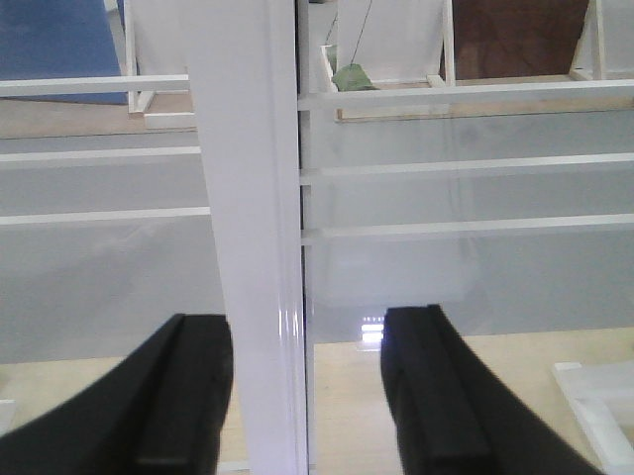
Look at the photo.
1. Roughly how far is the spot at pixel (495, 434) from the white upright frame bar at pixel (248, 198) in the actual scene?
Approximately 14.2 in
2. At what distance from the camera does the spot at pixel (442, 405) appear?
Approximately 3.2 in
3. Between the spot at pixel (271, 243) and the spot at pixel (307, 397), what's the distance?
Approximately 9.7 in
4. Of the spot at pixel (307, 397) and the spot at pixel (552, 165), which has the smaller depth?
The spot at pixel (552, 165)
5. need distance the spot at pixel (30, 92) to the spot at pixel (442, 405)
Approximately 15.2 in
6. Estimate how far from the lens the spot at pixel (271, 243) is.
Approximately 17.9 in
